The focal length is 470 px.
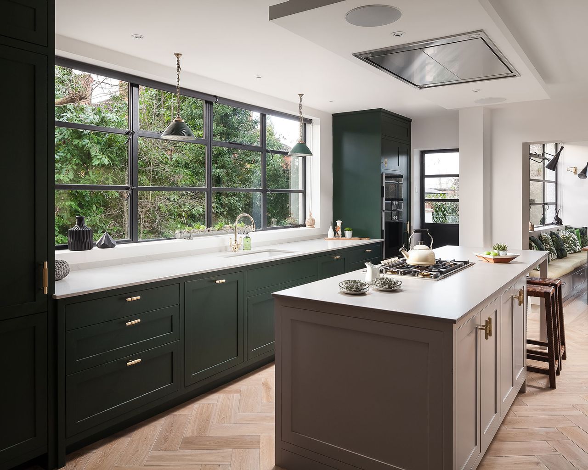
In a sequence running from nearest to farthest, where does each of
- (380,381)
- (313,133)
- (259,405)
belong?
1. (380,381)
2. (259,405)
3. (313,133)

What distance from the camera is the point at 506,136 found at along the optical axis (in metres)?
5.77

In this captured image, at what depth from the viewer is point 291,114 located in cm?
568

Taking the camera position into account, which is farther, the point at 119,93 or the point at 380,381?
the point at 119,93

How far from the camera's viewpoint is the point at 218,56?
12.0 feet

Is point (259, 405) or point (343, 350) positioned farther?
point (259, 405)

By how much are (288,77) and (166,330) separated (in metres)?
2.57

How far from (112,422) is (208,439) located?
56 cm

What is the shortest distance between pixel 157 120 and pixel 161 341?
206 centimetres

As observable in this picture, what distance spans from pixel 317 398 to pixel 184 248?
7.41ft

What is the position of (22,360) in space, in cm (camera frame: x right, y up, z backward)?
(-133, -61, -229)

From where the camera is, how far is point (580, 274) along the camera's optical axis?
7.02 m

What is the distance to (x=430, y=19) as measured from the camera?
8.16ft

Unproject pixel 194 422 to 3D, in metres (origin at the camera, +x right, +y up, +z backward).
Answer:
(-0.63, -1.19, -2.98)

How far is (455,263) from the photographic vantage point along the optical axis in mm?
3367

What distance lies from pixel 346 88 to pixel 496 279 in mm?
2744

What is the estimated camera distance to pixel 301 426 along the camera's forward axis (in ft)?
7.72

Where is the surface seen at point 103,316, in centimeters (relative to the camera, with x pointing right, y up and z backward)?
(-108, -46, -264)

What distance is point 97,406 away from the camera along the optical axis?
8.66 feet

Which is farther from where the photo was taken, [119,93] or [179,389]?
[119,93]

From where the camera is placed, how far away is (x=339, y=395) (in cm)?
223

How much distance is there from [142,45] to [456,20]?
85.9 inches

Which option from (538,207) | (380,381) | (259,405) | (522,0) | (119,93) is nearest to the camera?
(380,381)
